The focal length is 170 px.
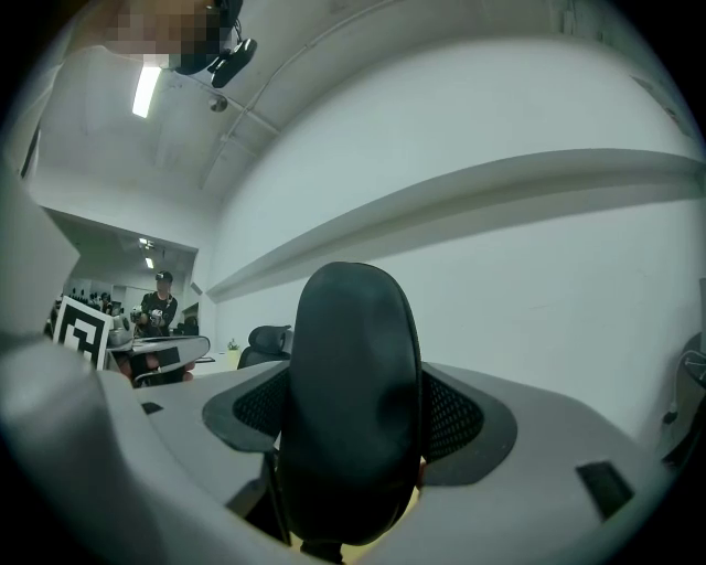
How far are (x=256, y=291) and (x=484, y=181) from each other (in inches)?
62.28

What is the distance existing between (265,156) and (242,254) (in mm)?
1228

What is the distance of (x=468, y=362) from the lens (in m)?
0.453

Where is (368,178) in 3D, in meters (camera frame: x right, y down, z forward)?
(0.063, -0.409, 0.600)

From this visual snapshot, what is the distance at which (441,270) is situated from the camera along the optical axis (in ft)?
1.822

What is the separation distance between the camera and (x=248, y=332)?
4.184ft

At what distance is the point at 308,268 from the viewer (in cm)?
94.4

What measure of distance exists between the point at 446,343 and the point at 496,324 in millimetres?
179

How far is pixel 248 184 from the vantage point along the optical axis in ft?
5.041

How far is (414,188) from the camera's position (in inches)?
19.85

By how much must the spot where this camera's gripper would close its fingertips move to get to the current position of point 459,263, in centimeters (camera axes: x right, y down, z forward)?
(38.0, -11.5, 41.7)

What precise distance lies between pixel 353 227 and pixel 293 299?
0.560 metres

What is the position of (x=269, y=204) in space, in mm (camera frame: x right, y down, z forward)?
(-598, -547, 1061)

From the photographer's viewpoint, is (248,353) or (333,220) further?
(248,353)

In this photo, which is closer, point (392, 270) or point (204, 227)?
point (392, 270)

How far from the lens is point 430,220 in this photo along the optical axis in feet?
1.978

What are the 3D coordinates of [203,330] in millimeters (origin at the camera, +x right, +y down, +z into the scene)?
(-2161, 718, 1874)

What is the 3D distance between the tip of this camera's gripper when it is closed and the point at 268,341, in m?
0.920

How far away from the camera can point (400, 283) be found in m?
0.632

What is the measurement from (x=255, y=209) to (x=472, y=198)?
4.870ft

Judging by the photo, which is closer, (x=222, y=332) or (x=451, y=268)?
(x=451, y=268)

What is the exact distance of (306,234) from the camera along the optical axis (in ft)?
2.531

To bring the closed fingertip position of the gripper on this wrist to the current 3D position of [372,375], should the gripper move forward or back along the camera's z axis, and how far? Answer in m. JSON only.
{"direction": "back", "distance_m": 0.022}

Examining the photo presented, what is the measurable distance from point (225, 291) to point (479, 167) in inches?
98.65

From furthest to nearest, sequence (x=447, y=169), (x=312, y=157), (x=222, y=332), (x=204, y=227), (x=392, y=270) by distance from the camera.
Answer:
(x=204, y=227) > (x=222, y=332) > (x=312, y=157) > (x=392, y=270) > (x=447, y=169)

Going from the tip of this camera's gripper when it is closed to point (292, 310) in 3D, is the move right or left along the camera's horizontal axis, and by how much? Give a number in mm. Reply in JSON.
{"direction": "left", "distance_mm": 358}

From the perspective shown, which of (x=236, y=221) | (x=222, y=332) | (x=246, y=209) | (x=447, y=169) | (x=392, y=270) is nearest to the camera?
(x=447, y=169)
